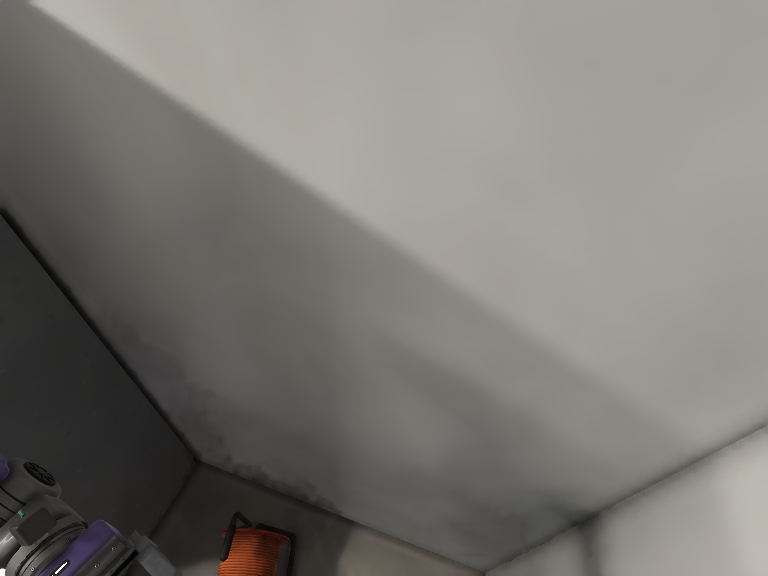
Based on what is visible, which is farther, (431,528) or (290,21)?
(431,528)

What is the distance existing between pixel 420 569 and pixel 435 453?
0.912 m

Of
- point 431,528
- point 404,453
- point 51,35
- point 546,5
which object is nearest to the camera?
point 546,5

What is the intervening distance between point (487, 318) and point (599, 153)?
0.245 metres

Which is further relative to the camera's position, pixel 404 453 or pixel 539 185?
pixel 404 453

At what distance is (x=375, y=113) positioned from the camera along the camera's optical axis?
37.0 cm

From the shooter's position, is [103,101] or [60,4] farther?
[103,101]

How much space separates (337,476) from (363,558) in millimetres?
514

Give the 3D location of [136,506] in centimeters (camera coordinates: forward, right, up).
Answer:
(133.1, -84.9, -74.9)

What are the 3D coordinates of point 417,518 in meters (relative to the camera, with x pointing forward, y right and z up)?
(1.254, 0.108, -0.744)

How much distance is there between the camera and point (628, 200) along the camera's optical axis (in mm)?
353

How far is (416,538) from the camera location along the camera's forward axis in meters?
1.435

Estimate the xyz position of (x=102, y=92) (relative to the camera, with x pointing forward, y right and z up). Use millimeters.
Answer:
(454, -329, 229)

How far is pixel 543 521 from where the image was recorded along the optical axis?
94.2 centimetres

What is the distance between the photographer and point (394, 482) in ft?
3.549

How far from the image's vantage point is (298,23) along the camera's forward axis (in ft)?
1.102

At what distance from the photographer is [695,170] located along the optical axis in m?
0.319

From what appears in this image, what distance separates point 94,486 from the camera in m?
1.117

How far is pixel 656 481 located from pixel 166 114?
0.916 metres

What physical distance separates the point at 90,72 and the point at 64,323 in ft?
2.231

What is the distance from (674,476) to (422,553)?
1.168 metres

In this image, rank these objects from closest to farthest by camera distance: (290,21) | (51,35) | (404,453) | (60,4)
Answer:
(290,21), (60,4), (51,35), (404,453)

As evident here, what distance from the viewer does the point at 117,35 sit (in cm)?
39.7
